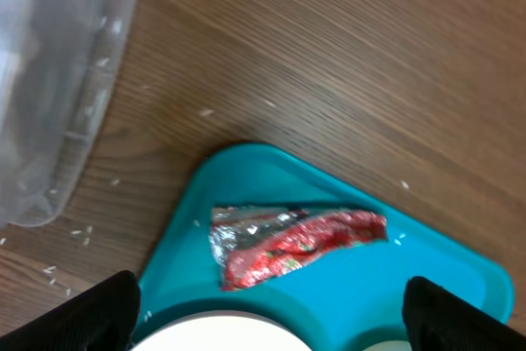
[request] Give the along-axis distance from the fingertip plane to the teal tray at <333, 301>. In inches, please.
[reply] approx. 5.0 inches
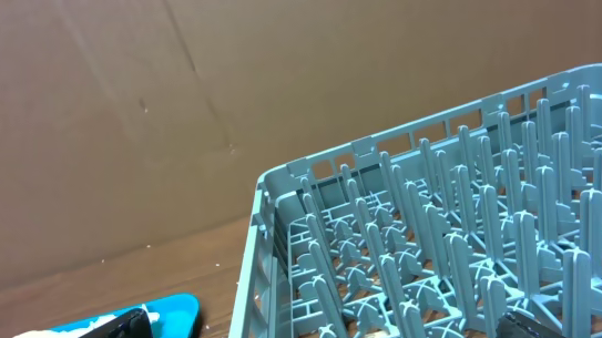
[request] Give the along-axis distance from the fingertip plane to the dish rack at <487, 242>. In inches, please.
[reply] approx. 8.5 inches
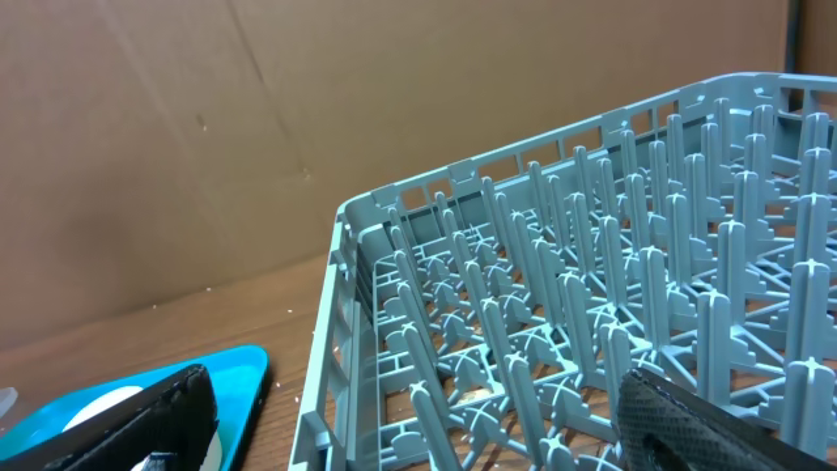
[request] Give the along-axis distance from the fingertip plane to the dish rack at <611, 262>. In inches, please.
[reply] approx. 8.4 inches
